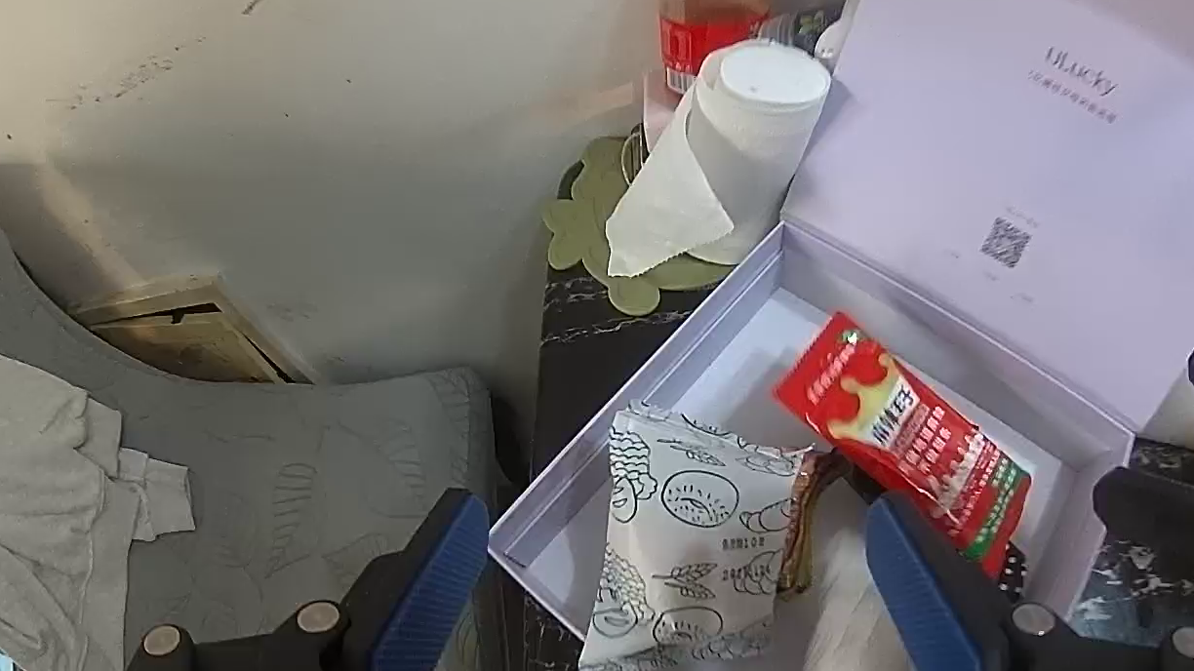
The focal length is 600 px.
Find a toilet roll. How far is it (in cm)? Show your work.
Position in the image: (710, 188)
Edges: (661, 135), (780, 207)
Span in the image = sqrt((780 - 661)^2 + (207 - 135)^2) = 139 px
Real span ≈ 8.0 cm
Depth = focal length * real span / span in the image = 600 * 8.0 / 139 = 34.5 cm
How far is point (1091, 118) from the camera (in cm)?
22.7
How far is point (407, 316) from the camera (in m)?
0.685
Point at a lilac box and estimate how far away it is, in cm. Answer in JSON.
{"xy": [1035, 188], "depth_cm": 25.7}
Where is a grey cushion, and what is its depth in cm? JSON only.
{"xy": [308, 479], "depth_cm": 71.3}
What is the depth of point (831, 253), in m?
0.334
